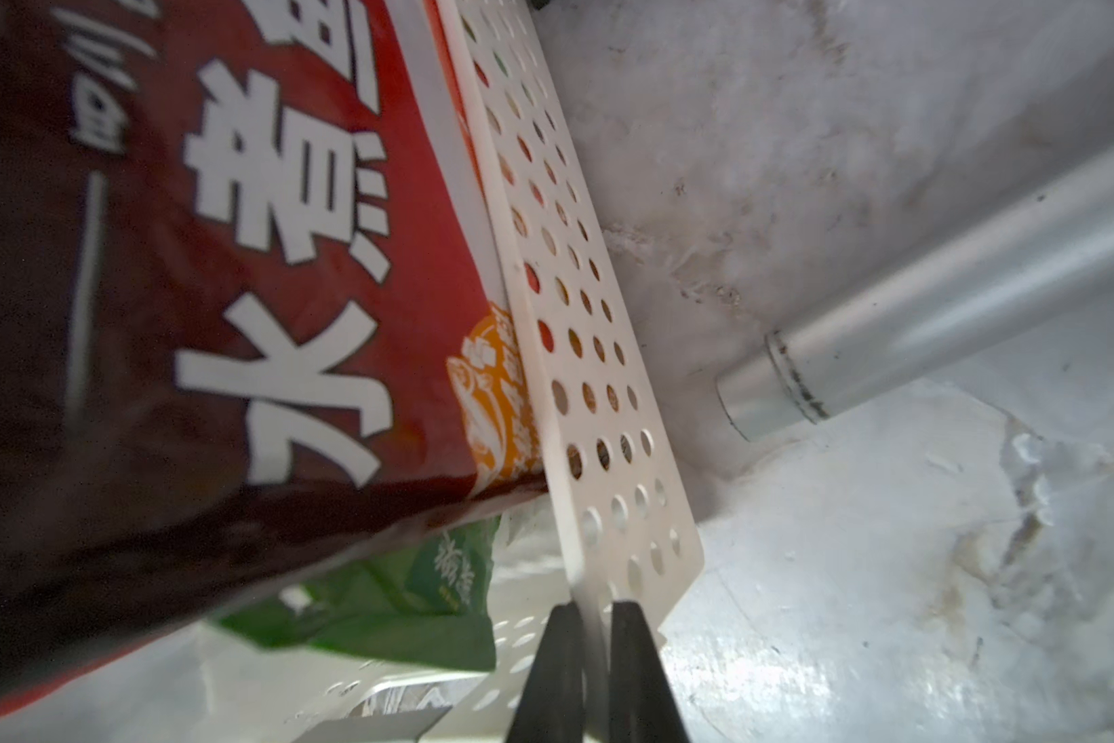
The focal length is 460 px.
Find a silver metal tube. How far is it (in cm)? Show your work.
Pixel: (1093, 233)
Edges: (982, 220), (1038, 322)
Span in the image = √((1038 − 982)² + (322 − 220)²) = 116 px
Actual span ≈ 2.8 cm
Distance from the camera = focal length × actual span ÷ span in the image = 460 × 2.8 ÷ 116 = 11.1 cm
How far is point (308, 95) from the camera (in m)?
0.084
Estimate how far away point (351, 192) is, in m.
0.084
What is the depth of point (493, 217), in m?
0.114
